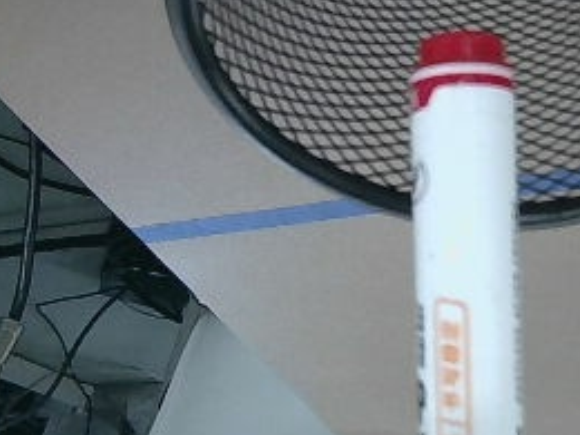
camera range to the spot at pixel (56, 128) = 37.5 cm
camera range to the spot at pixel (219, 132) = 35.5 cm
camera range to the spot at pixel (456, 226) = 13.1 cm
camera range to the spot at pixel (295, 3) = 19.9 cm
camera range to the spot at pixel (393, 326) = 43.6 cm
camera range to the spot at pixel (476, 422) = 12.9 cm
